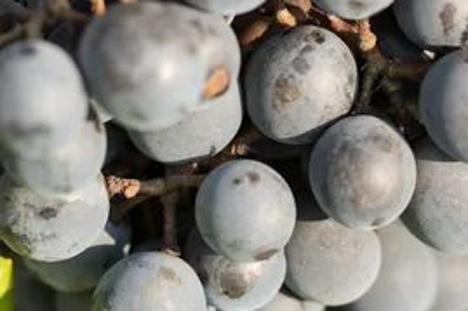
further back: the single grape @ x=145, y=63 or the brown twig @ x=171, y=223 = brown twig
